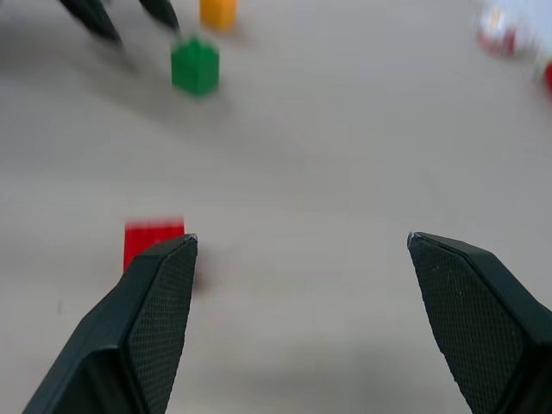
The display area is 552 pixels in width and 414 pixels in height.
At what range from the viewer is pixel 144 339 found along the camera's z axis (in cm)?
6.3

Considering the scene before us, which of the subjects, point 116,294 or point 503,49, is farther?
point 503,49

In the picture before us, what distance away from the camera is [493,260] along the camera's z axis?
0.241 feet

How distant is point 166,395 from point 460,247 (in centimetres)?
7.3

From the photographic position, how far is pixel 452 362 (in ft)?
0.258

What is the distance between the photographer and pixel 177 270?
0.271ft

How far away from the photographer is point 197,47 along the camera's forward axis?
0.950 feet

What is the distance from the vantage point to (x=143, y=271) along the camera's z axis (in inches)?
2.81

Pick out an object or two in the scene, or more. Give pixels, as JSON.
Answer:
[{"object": "red cube", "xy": [153, 241]}]

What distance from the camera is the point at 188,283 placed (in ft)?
0.306

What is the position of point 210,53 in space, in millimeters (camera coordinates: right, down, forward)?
(-52, -131, 292)

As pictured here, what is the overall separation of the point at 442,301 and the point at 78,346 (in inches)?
3.11

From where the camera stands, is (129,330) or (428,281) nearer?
(129,330)

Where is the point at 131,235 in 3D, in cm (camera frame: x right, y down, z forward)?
(-7.0, 1.4, 16.9)

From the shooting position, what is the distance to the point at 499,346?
6.3 cm

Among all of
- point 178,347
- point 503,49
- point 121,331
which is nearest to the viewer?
point 121,331
